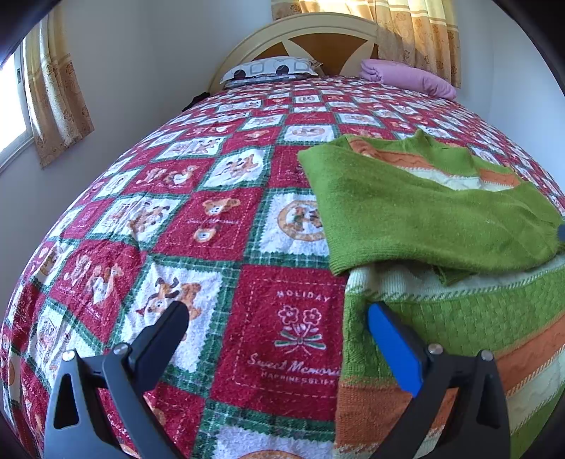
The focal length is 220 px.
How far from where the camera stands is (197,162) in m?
0.301

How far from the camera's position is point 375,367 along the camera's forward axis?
0.283 feet

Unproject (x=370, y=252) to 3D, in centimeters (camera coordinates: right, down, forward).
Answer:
(5.9, 0.7, 12.6)

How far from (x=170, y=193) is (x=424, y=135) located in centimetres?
37.9

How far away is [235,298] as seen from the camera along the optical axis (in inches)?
5.39

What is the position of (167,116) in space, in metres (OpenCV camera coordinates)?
(-0.953, -1.100, 1.503)

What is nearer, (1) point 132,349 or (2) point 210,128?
(1) point 132,349

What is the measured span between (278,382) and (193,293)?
84mm

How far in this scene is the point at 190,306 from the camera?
13.7 cm

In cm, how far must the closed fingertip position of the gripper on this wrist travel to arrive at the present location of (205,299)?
4.8

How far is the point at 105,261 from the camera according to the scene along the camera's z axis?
0.175 metres

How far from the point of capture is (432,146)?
0.784 feet

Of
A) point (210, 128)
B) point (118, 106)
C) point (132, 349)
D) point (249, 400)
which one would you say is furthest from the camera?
point (118, 106)

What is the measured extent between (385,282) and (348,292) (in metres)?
0.025

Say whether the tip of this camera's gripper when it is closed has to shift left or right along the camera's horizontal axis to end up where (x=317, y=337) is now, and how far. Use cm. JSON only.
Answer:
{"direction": "right", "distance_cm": 2.4}

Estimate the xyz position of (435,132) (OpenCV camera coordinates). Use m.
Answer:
(0.344, -0.234, 0.325)

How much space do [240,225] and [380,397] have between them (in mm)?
163

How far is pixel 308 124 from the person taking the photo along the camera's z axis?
0.341m

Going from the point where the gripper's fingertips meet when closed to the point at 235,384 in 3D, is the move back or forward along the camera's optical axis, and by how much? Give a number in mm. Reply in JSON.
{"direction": "back", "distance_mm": 33}

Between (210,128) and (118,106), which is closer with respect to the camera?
(210,128)

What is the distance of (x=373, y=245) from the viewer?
0.128m

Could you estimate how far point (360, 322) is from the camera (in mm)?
103

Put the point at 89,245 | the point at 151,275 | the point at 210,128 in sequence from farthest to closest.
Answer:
the point at 210,128
the point at 89,245
the point at 151,275

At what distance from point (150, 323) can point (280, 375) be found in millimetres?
97

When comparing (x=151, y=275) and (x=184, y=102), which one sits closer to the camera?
(x=151, y=275)

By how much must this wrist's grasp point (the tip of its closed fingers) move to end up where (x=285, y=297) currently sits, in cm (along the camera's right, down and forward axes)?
(0.7, 0.0, 0.3)

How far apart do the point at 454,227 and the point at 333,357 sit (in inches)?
5.34
